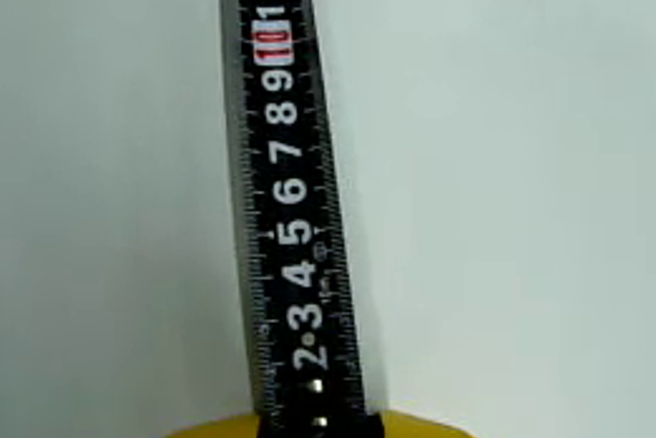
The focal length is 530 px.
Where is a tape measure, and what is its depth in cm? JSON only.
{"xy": [290, 212], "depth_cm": 11.9}
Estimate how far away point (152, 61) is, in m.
0.148
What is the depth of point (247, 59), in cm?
13.0
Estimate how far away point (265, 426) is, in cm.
9.7
